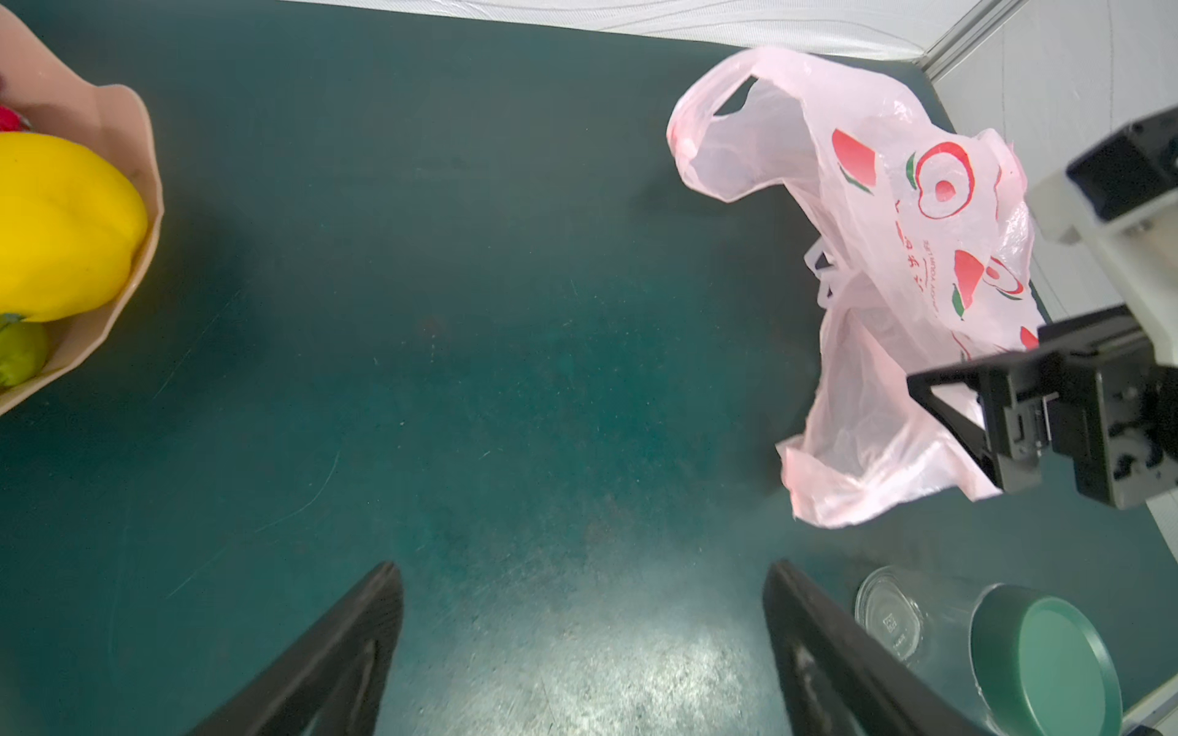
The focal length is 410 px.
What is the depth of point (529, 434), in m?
0.307
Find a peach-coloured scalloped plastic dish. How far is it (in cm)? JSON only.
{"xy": [96, 116], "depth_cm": 24.7}
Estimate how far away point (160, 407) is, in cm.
25.4
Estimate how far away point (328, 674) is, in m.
0.066
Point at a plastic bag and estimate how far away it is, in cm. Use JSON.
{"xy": [910, 195], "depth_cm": 29.0}
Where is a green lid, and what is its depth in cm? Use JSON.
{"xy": [1045, 673], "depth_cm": 23.2}
